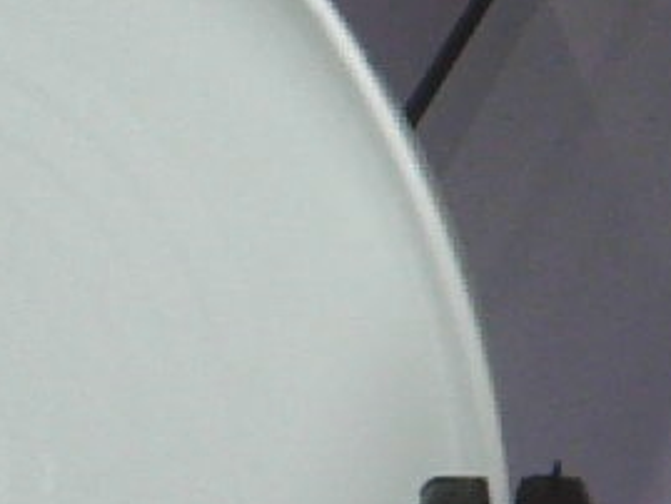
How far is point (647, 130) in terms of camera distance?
1.745m

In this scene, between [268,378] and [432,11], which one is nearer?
[268,378]

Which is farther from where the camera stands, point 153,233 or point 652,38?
point 652,38

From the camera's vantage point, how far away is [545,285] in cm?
159.7

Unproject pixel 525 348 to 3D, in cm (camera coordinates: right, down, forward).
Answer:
(23.8, 12.2, 153.6)

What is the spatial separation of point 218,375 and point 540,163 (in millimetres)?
1637

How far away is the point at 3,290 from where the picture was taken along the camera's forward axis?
168mm

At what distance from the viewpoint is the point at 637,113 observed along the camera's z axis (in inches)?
69.99

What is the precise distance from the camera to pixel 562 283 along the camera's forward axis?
1592mm

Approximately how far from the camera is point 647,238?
1.608m

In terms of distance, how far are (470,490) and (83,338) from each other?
7.0 cm

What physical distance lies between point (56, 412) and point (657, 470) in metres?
1.287

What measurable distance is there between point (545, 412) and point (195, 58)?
1357 millimetres

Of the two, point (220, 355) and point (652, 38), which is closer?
point (220, 355)

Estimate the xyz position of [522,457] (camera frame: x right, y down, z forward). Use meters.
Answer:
(0.218, 0.243, 1.427)

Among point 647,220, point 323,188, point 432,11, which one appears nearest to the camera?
point 323,188

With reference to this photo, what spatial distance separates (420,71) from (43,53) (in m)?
1.635

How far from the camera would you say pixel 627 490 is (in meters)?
1.362

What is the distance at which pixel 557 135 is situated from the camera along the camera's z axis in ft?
5.865

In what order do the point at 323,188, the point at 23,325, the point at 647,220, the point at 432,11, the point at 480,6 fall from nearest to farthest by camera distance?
the point at 323,188, the point at 23,325, the point at 647,220, the point at 432,11, the point at 480,6

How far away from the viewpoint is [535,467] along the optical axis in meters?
1.414

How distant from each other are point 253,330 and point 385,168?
0.027 m

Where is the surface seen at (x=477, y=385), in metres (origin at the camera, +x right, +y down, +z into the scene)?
(0.015, 0.015, 0.132)
